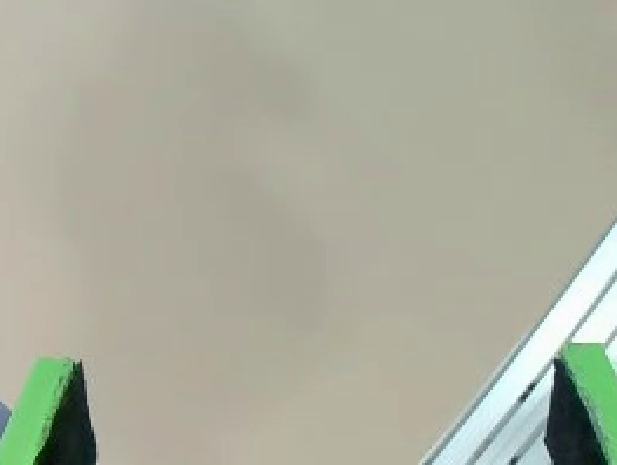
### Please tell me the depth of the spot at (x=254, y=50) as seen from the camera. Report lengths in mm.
Roughly 615 millimetres from the viewpoint.

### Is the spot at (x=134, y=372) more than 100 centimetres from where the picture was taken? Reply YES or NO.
NO.

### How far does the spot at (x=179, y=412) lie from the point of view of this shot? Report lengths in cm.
Approximately 63.2 centimetres.

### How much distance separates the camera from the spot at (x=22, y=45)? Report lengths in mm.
Somewhere near 645 millimetres.

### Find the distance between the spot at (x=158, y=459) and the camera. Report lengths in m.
Around 0.635 metres.

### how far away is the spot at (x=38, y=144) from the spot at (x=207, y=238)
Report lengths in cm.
That's roughly 15.7 centimetres.

